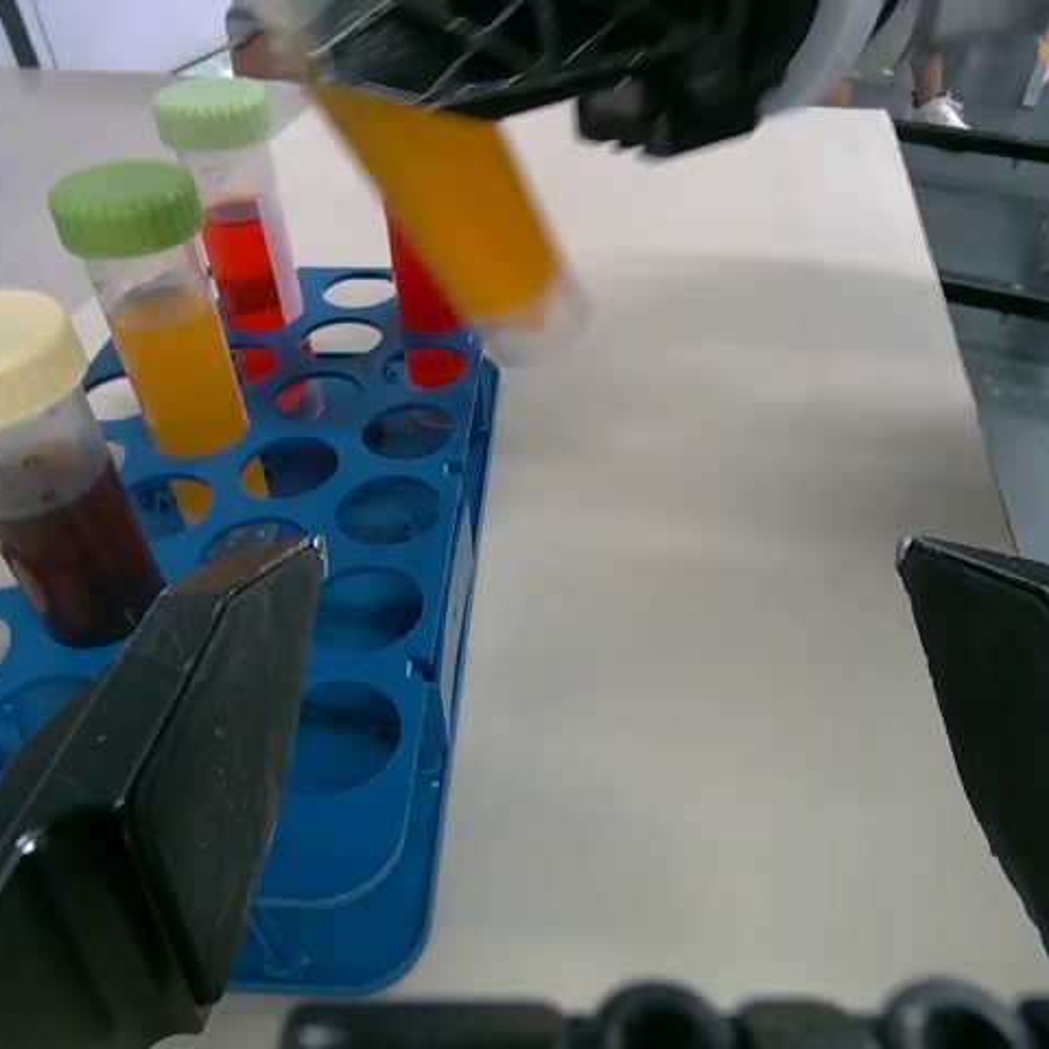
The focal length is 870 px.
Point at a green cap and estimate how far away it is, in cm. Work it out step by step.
Position in the image: (123, 208)
Edges: (58, 225), (196, 191)
Size in pixels = √((196 - 58)² + (225 - 191)²) = 142 px
Real size ≈ 3.2 cm
Distance = focal length · real size / size in pixels = 870 · 3.2 / 142 = 19.6 cm
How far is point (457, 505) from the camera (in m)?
0.231
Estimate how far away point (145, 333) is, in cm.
21.9
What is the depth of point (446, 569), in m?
0.211
